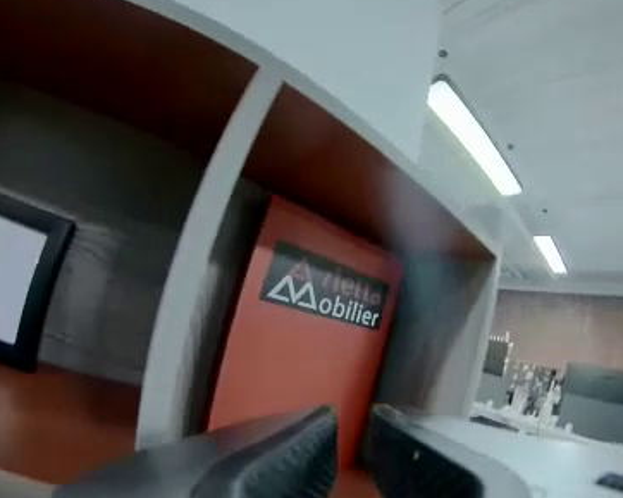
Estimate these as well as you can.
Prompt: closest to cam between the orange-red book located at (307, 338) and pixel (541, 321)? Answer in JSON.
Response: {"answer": "orange-red book located at (307, 338)"}

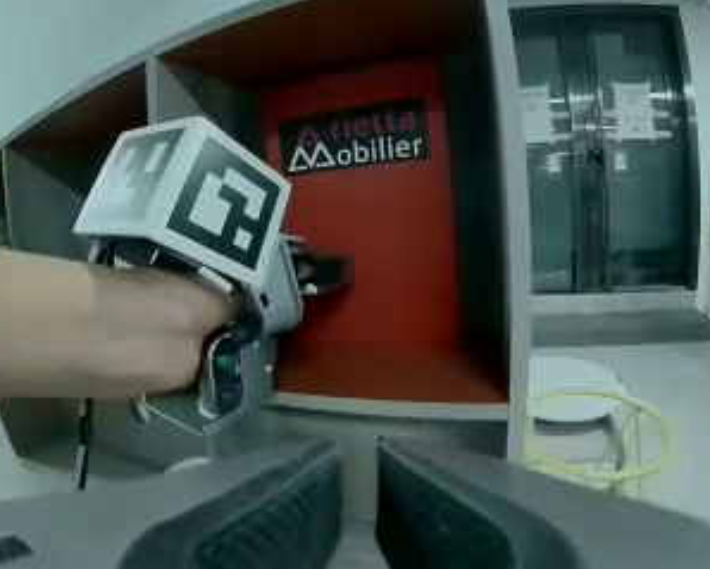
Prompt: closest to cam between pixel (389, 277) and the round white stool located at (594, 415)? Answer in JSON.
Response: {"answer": "pixel (389, 277)"}

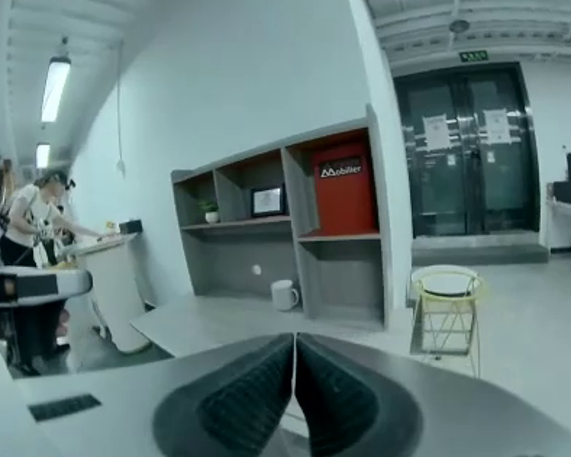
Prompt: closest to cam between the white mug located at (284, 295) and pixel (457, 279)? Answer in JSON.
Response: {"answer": "white mug located at (284, 295)"}

